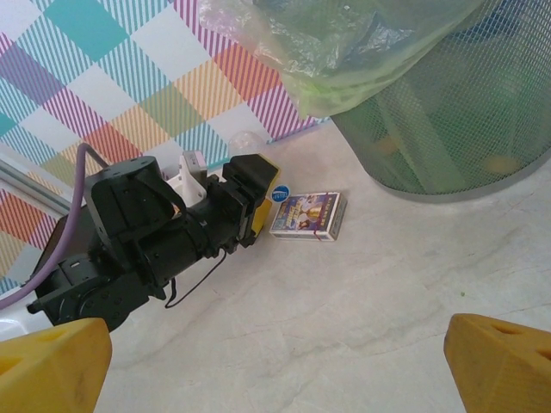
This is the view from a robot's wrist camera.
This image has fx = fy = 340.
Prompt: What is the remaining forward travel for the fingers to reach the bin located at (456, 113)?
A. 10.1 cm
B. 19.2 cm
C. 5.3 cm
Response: B. 19.2 cm

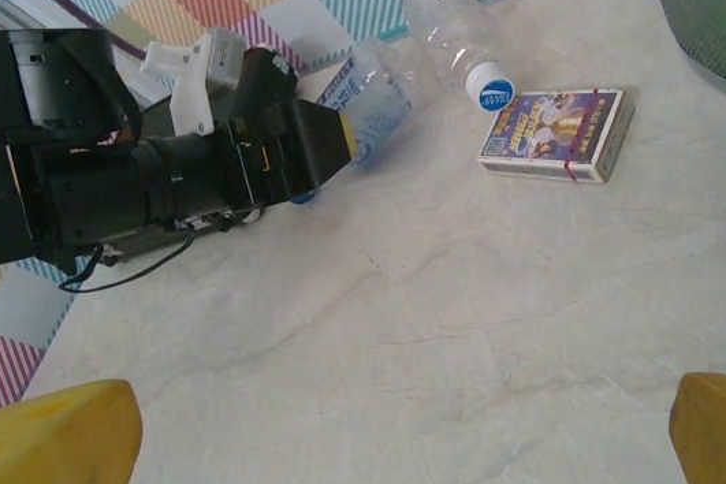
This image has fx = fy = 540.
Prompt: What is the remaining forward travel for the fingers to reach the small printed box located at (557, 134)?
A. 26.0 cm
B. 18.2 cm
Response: A. 26.0 cm

